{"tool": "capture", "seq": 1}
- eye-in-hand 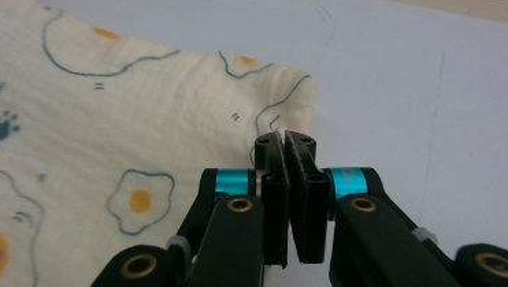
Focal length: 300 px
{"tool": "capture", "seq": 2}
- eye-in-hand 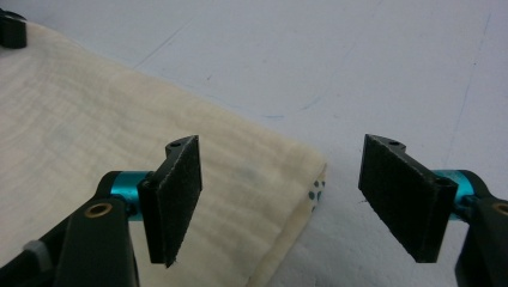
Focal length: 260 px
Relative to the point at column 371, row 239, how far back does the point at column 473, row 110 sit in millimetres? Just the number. 28
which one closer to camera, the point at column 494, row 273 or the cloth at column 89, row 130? point at column 494, row 273
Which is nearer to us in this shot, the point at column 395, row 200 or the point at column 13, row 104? point at column 395, row 200
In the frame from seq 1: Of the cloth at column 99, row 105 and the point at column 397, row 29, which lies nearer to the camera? cloth at column 99, row 105
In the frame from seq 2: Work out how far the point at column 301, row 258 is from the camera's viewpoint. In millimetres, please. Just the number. 114
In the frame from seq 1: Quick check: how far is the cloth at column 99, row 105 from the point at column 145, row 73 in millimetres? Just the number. 31
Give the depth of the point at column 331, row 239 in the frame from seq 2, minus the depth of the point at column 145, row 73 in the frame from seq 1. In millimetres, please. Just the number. -46
